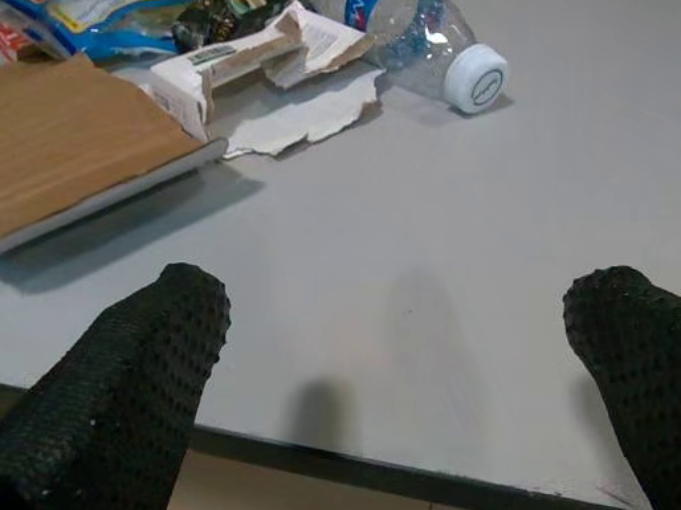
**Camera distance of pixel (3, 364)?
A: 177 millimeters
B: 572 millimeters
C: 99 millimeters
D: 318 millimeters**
A: 177 millimeters

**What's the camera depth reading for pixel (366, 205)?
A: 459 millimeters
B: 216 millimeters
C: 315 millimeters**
B: 216 millimeters

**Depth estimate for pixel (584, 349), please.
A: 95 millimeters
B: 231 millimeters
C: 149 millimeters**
A: 95 millimeters

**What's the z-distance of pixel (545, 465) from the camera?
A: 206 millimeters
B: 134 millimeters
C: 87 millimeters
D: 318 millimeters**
B: 134 millimeters

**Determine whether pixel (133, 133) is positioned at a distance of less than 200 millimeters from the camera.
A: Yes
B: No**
B: No

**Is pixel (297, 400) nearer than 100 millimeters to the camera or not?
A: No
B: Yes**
A: No

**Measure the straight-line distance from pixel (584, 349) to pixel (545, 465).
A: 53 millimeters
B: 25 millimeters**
A: 53 millimeters

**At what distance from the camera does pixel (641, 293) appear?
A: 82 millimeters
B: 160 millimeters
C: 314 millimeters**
A: 82 millimeters

